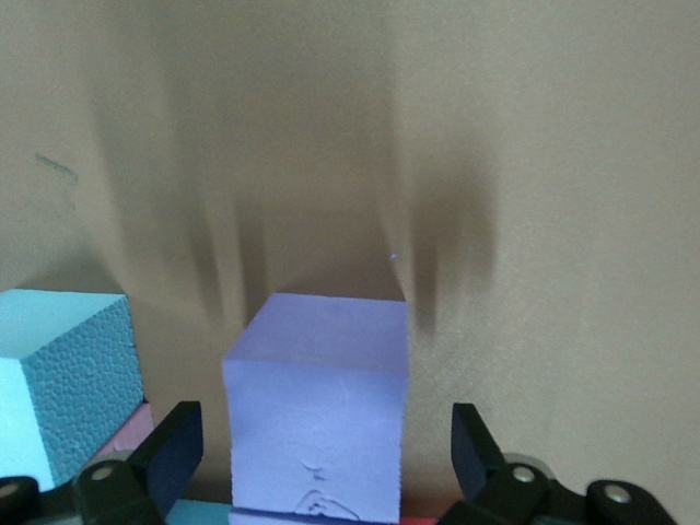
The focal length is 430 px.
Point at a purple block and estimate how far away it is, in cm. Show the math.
Pixel: (316, 400)
Endpoints: (228, 402), (403, 412)
Apparent size = sqrt((403 - 228)^2 + (412 - 402)^2) = 175 px
Actual size: about 5.7 cm
Depth = focal length * actual size / apparent size = 430 * 5.7 / 175 = 14.0 cm
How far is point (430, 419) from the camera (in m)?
0.199
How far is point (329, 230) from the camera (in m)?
0.177
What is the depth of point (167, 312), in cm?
19.7
